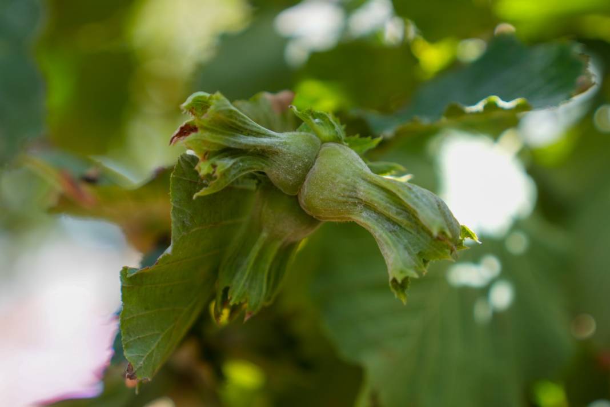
Determine the length of the green hazelnut husk seen at (382, 212).
A. 1.6 inches
B. 0.8 inches
A.
Which has the lower depth value, the green hazelnut husk seen at (382, 212) or the green leaf seen at (493, 86)?
A. the green hazelnut husk
B. the green leaf
A.
